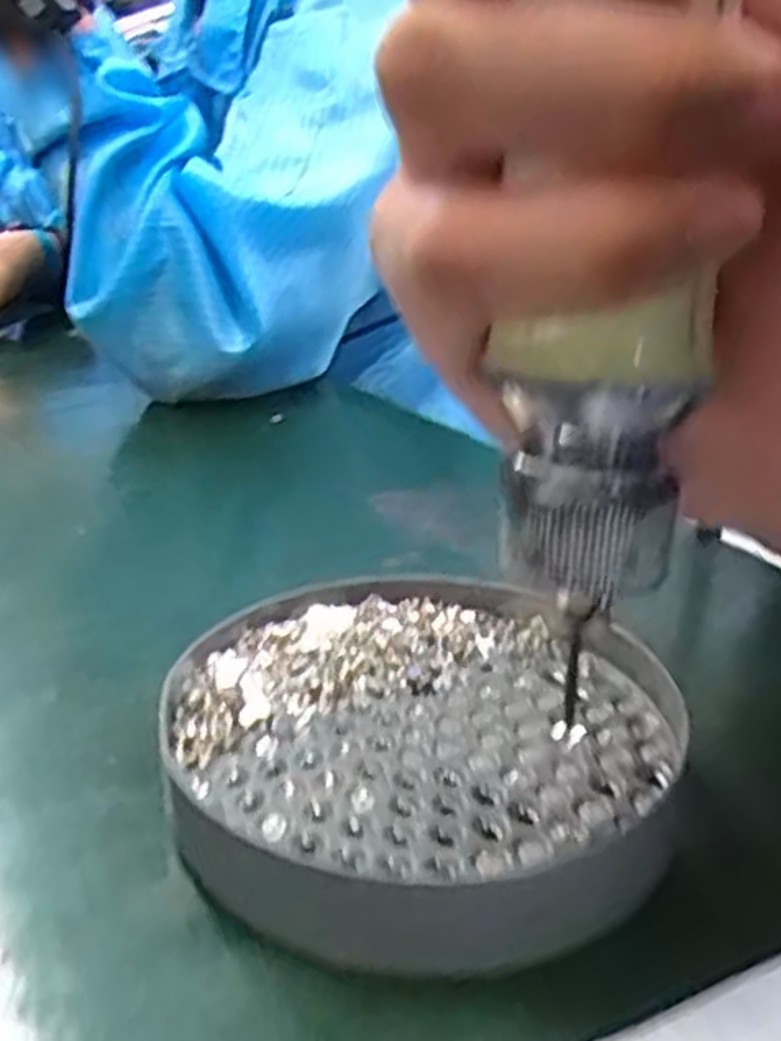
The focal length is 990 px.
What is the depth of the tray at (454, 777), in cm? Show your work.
Opposite edges: (160, 764), (686, 764)
True size ≈ 12.1 cm
Size in the image = 686 - 160 = 526 px
Distance from the camera = focal length * true size / size in the image = 990 * 12.1 / 526 = 22.8 cm
